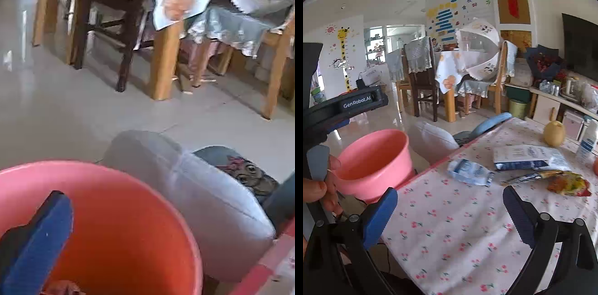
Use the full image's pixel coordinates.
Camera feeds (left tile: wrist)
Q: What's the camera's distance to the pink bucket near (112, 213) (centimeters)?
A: 30.2 centimeters
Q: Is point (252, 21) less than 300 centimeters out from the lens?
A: Yes
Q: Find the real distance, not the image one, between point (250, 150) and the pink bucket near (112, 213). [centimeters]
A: 105.4 centimeters
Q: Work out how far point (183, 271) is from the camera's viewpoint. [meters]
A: 0.237 meters
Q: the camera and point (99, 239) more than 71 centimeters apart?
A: No
